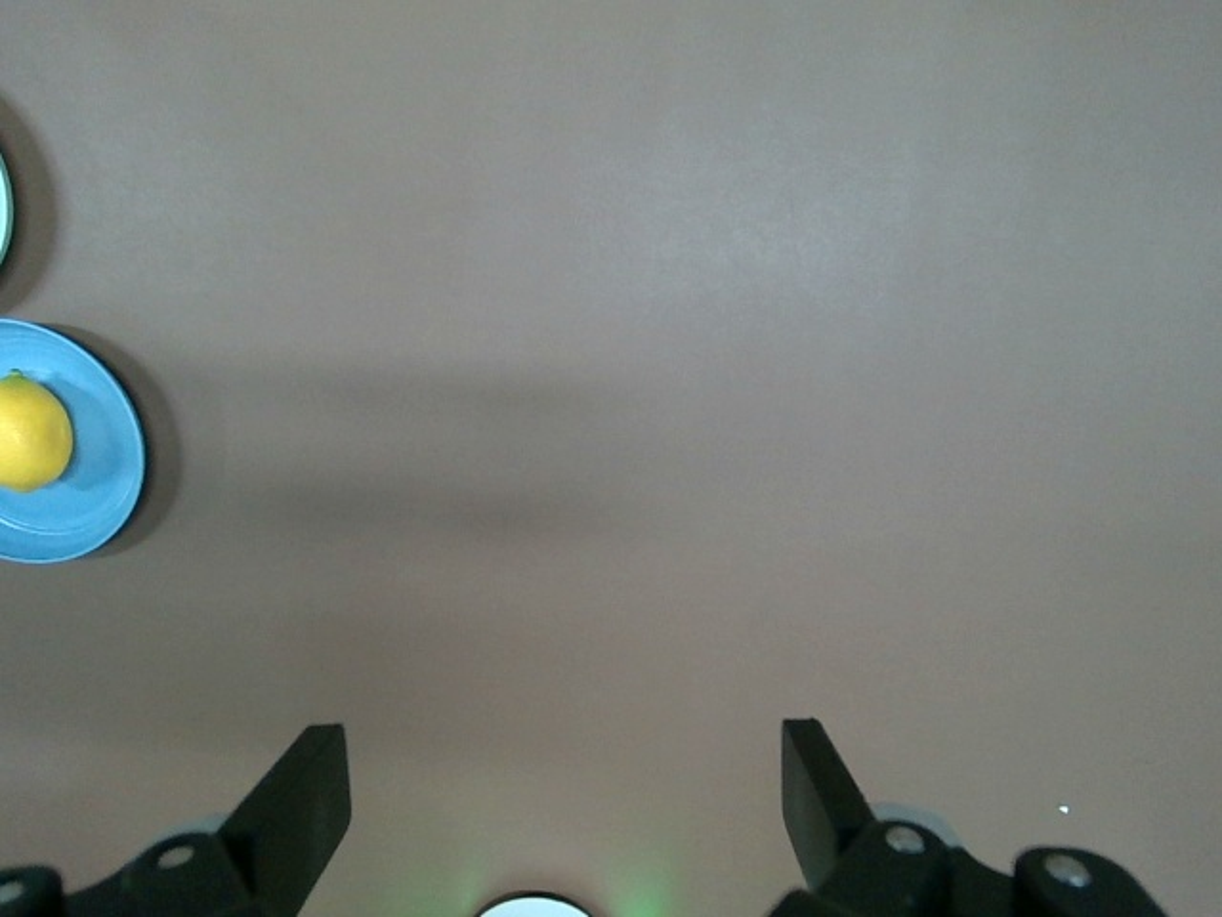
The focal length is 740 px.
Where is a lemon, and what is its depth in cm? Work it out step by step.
Position in the image: (29, 432)
Endpoints: (37, 383), (37, 488)
Size in the image = 488 - 383 = 105 px
Actual size: about 8.2 cm
Depth = focal length * actual size / size in the image = 740 * 8.2 / 105 = 57.8 cm
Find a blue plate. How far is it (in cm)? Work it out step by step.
Position in the image: (105, 478)
Endpoints: (72, 342), (72, 558)
Size in the image = 558 - 342 = 216 px
Actual size: about 17.8 cm
Depth = focal length * actual size / size in the image = 740 * 17.8 / 216 = 61.0 cm
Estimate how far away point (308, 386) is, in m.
0.590
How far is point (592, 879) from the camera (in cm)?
68.0
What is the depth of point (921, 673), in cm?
62.6
